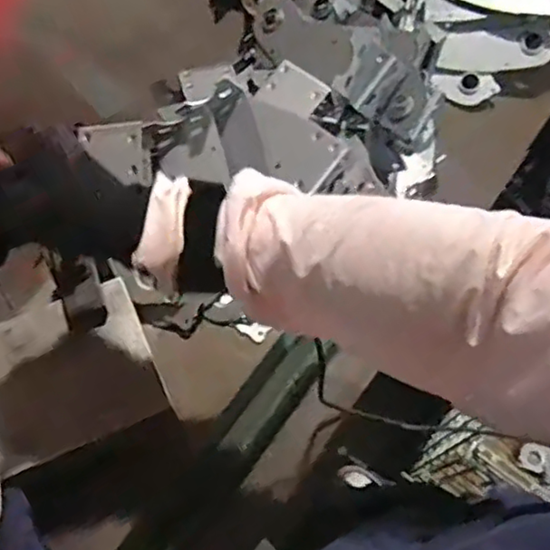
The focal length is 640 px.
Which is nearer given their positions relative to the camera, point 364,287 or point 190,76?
point 364,287

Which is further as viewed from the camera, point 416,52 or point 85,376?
point 416,52

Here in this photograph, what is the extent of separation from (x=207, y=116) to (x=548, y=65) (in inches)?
17.80

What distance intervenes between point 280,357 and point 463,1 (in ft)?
1.652

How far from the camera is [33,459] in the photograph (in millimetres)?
457

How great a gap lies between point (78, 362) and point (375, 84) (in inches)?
15.46

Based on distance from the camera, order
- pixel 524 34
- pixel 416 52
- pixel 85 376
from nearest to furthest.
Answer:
pixel 85 376
pixel 416 52
pixel 524 34

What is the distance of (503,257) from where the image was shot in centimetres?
31.5

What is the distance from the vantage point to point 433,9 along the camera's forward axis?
787mm

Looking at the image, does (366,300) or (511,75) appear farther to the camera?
(511,75)

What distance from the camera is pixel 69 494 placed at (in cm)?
53.5

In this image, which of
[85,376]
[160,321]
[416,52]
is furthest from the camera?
[416,52]

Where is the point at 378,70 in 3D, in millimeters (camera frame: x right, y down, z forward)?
(102, -202, 630)

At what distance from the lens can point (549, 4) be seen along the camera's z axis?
2.472 ft

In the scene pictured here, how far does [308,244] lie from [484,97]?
1.757 feet

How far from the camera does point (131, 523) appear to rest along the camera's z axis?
1.820ft

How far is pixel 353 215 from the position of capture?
33.7cm

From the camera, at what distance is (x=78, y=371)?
489 mm

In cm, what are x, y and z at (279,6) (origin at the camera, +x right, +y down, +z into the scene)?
(0.5, -29.8, 70.8)

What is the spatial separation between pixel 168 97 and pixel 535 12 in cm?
44.7

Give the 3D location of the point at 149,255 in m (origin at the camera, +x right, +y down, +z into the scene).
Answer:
(-0.071, -0.011, 0.358)

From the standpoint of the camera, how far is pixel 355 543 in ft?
1.455

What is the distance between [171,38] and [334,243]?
56.9 cm
